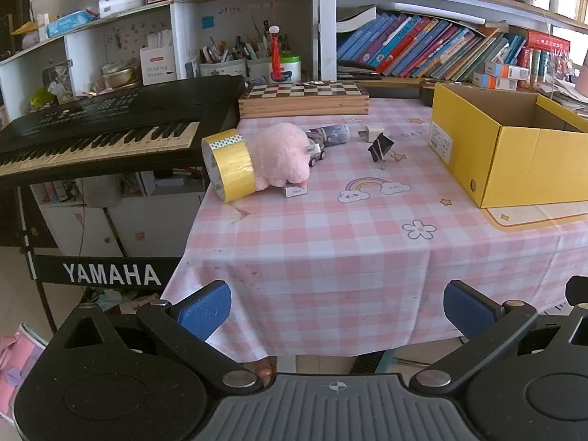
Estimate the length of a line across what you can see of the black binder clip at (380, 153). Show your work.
Physical size: about 4.3 cm
Edge pixels: (374, 161), (391, 139)
Size in pixels = sqrt((391 - 374)^2 + (161 - 139)^2) = 28 px
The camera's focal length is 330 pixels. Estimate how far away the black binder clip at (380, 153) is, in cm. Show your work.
Depth = focal length * physical size / size in pixels = 330 * 4.3 / 28 = 50.7 cm
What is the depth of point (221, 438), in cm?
4.2
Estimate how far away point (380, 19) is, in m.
0.798
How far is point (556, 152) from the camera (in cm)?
36.7
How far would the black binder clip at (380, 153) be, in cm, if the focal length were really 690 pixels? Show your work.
Depth = focal length * physical size / size in pixels = 690 * 4.3 / 28 = 106.0 cm
